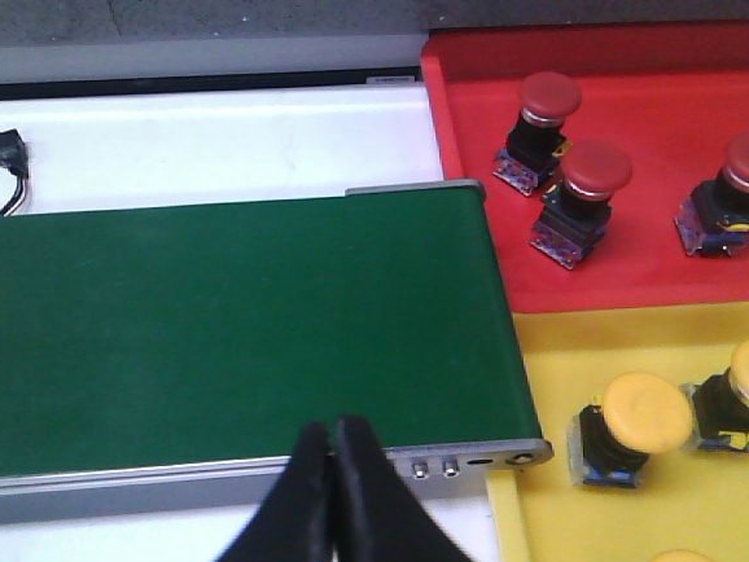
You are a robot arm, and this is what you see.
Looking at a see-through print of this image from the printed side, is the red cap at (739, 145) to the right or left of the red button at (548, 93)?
right
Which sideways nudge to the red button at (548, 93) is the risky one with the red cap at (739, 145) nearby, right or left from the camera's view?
right
